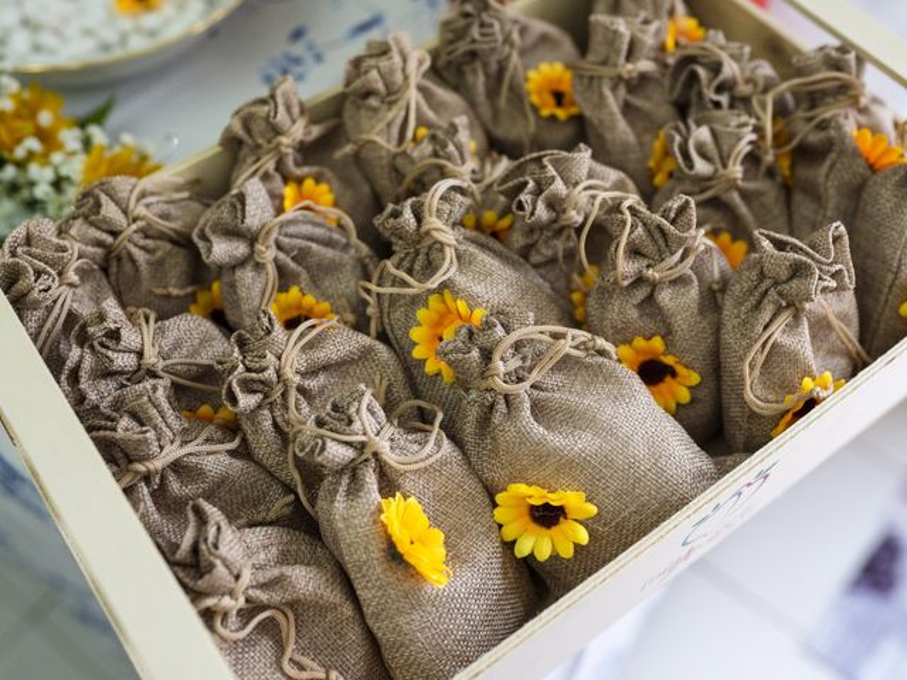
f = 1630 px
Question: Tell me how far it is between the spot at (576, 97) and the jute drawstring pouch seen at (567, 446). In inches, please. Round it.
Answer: Straight-line distance, the spot at (576, 97) to the jute drawstring pouch seen at (567, 446): 9 in.

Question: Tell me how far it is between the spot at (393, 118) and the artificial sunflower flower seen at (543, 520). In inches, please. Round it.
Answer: Straight-line distance, the spot at (393, 118) to the artificial sunflower flower seen at (543, 520): 9 in.

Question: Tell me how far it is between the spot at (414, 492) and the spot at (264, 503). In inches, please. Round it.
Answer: Straight-line distance, the spot at (414, 492) to the spot at (264, 503): 3 in.

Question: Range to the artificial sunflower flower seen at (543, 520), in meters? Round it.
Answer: The estimated depth of the artificial sunflower flower seen at (543, 520) from the camera is 0.70 m.

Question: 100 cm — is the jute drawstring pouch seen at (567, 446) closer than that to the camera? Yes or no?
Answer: Yes.

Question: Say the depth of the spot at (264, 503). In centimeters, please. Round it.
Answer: Relative to the camera, the spot at (264, 503) sits at a depth of 71 cm.

